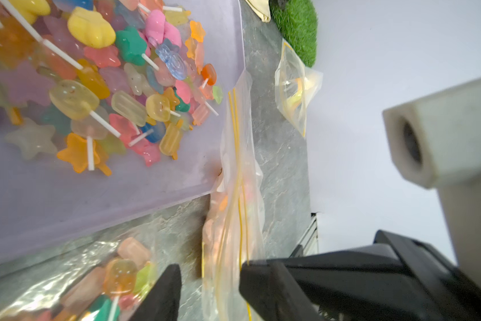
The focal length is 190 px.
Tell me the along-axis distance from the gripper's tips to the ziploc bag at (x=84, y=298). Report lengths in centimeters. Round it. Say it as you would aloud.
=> one centimetre
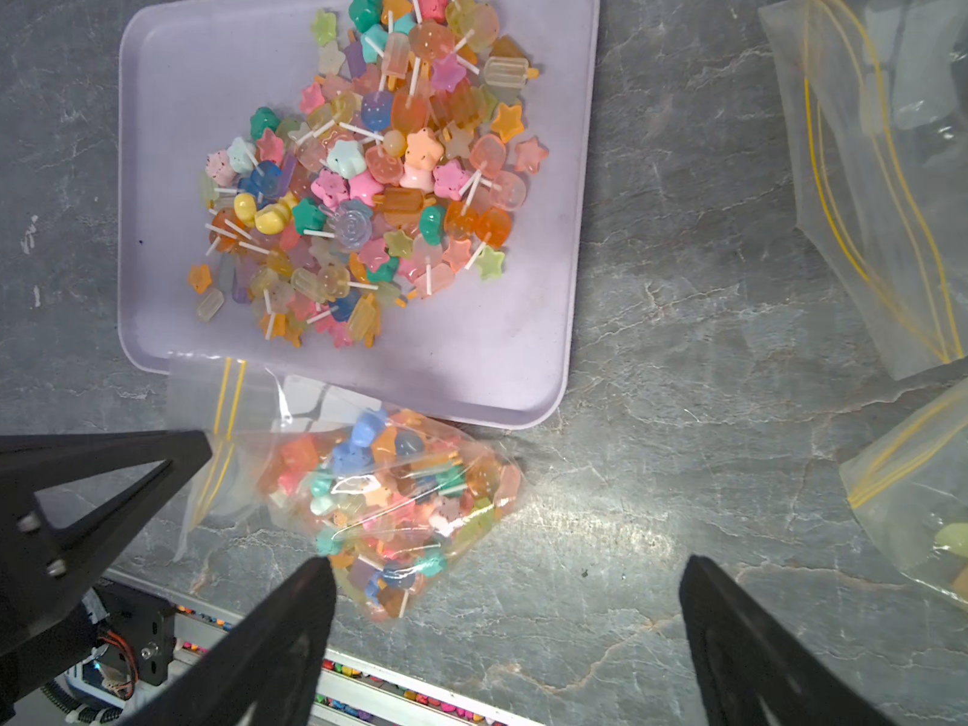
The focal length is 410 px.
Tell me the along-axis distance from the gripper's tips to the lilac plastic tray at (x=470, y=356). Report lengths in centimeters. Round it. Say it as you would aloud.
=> eighteen centimetres
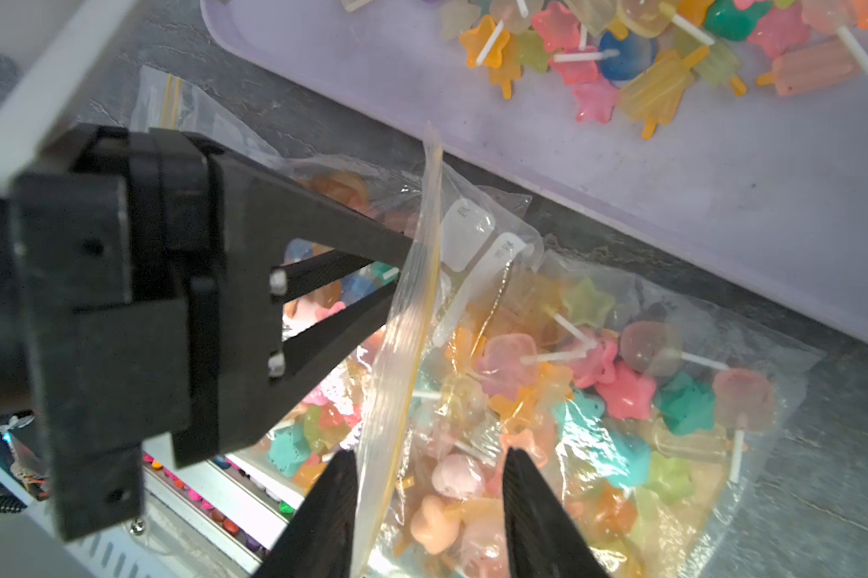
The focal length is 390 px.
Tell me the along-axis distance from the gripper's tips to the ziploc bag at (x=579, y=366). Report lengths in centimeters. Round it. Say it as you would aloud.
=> six centimetres
